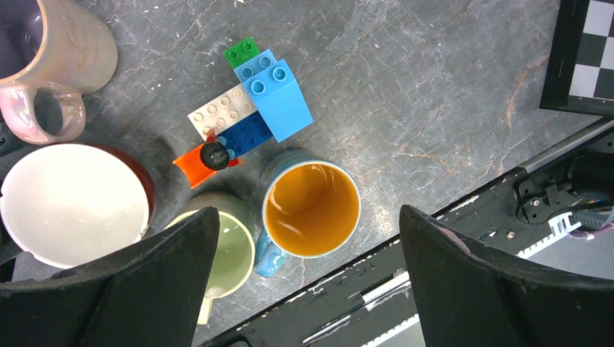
Prompt: Left or right: which way must the jaws travel to line up with the pink-beige mug? Tell me briefly.
Response: Going by the photo, left.

Prompt: From the tips of the fingers, how far forward along the approach axis is the pink-beige mug? Tell me briefly.
Response: 13.0 cm along the approach axis.

